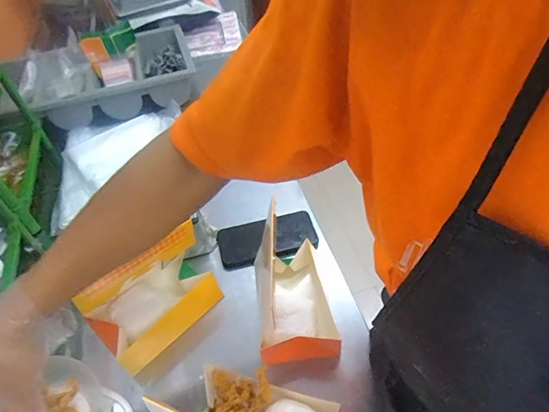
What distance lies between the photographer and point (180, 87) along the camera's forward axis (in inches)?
36.13

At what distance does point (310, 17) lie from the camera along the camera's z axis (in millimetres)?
232

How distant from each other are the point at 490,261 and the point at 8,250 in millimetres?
702

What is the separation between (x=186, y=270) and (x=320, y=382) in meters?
0.29

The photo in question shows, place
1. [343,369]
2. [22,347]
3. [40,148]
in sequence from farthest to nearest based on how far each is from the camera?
[40,148]
[343,369]
[22,347]

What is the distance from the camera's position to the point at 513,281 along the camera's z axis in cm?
20.8

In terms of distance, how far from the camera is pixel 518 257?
0.669 feet

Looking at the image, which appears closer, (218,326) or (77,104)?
(218,326)

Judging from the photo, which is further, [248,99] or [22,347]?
[22,347]

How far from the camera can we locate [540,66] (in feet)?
0.57

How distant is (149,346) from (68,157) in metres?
0.50

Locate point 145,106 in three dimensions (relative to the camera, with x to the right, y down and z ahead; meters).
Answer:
(-0.309, -0.233, 0.947)

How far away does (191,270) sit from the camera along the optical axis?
2.160 ft

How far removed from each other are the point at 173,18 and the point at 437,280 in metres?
1.16

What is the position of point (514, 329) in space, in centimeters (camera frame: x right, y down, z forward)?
(13.3, 6.9, 21.3)

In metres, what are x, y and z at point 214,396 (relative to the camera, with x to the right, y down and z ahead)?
(-0.079, 0.249, 0.486)

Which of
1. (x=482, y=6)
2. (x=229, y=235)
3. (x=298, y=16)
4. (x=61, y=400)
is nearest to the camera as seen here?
(x=482, y=6)

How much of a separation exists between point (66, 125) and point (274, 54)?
2.773 feet

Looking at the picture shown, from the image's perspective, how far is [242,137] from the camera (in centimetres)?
29.0

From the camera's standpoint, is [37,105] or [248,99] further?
[37,105]

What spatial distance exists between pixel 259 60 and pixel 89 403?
17.82 inches

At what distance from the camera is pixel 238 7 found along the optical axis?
218.6 centimetres

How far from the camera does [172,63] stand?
928mm
